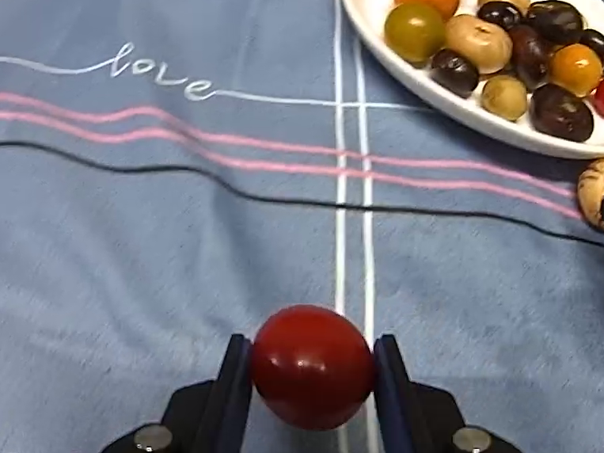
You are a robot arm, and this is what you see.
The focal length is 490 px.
> Checking: how far is the red cherry tomato at (x=312, y=362) from my camera right now?
~10.9 cm.
> Estimate the real-world distance between the red cherry tomato at (x=312, y=362) and the cloth at (x=145, y=147).
~17.1 cm.
> Not the length, the width: how wide is the red cherry tomato at (x=312, y=362)?
~3.1 cm.
> Where along the depth axis is the cloth at (x=145, y=147), counting from the camera?
~24.0 cm.
